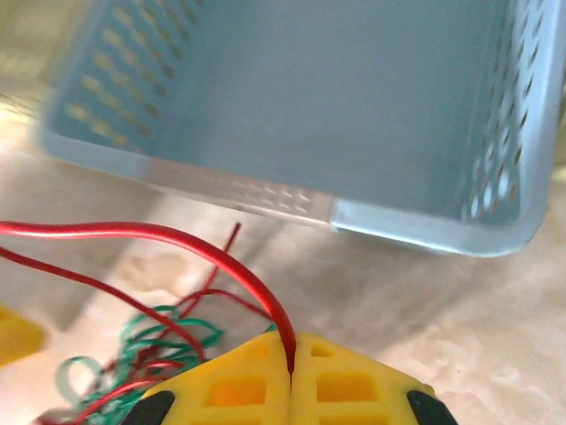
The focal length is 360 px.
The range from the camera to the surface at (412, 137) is 8.4 in.
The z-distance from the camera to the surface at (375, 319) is 7.5 in.
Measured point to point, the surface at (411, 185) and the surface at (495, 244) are 3.8 in apart.
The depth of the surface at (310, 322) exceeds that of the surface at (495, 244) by 3.3 in.
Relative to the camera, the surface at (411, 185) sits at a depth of 8.1 in.
